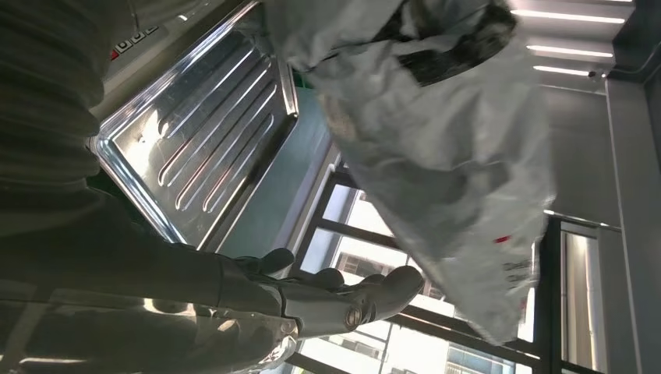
* **the surface at (148, 221)/the surface at (238, 40) farther from lens:** the surface at (238, 40)
* **the surface at (140, 213) depth from viewpoint:** 12.8 inches
* **the surface at (175, 238) depth value:** 14.6 inches
* **distance from the surface at (175, 238) to the surface at (140, 213):** 2.2 inches
